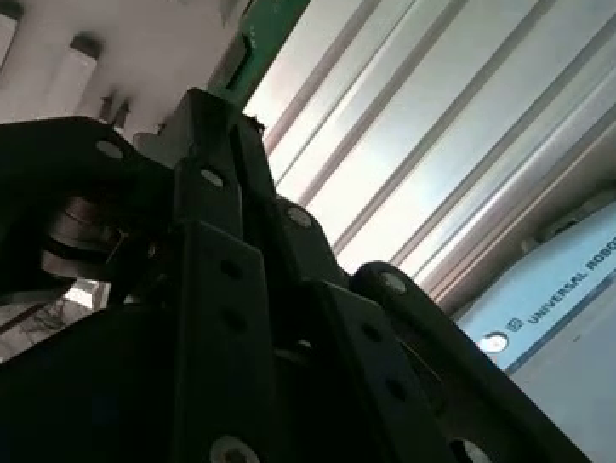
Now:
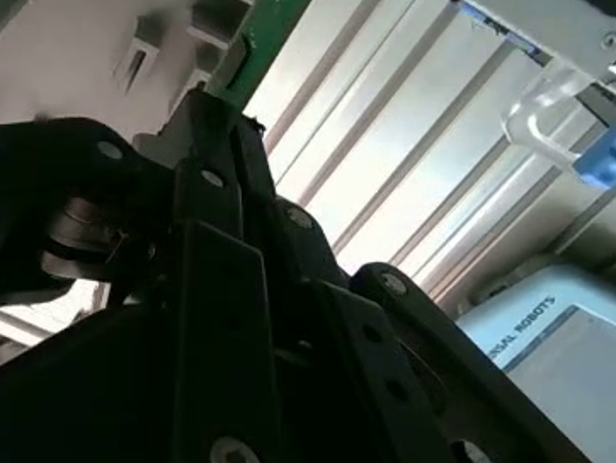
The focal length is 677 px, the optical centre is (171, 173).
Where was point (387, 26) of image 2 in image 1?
out of view
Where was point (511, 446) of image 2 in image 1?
on the gripper
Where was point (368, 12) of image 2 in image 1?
out of view
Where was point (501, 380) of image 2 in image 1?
on the gripper
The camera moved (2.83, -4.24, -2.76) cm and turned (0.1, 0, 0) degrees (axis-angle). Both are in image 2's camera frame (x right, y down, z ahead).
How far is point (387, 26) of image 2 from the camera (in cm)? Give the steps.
Match in image 1: out of view, so can't triangulate
Depth ~ 36.6 cm
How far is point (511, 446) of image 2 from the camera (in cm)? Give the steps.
Match in image 1: it moves with the camera, so can't triangulate
Depth ~ 9.8 cm
